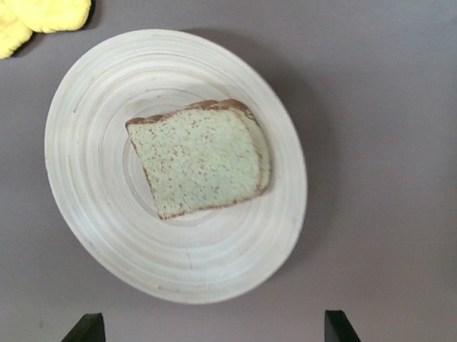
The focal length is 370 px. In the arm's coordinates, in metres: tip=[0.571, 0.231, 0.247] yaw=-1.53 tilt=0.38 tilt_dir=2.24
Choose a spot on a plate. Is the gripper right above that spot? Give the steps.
Plate: at (88, 181)
Where the gripper would land: (293, 174)
Error right in the image ≈ -0.243 m
Error up in the image ≈ -0.031 m
Image right, in the arm's axes = (cos(yaw), sin(yaw)) = (cos(-1.53), sin(-1.53)) = (0.041, -0.999)
Image up, in the arm's axes = (-sin(yaw), cos(yaw)) = (0.999, 0.041)
Move = error right · image right + error up · image up = -0.243 · (0.041, -0.999) + (-0.031) · (0.999, 0.041) = (-0.041, 0.241) m
Goal = tip + move = (0.571, 0.231) + (-0.041, 0.241) = (0.530, 0.472) m
Length of the move = √((-0.041)² + 0.241²) = 0.244 m
Lined up (within 0.02 m)? 0.244 ≥ 0.02, so no
